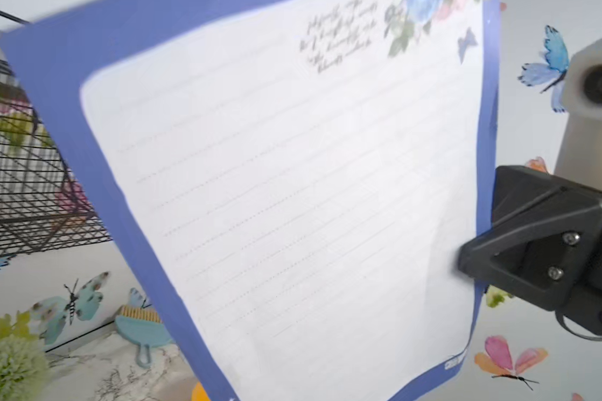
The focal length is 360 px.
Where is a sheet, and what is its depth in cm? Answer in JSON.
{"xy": [263, 101], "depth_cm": 11.5}
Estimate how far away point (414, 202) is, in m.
0.161
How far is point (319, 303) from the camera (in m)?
0.159
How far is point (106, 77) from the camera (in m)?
0.093
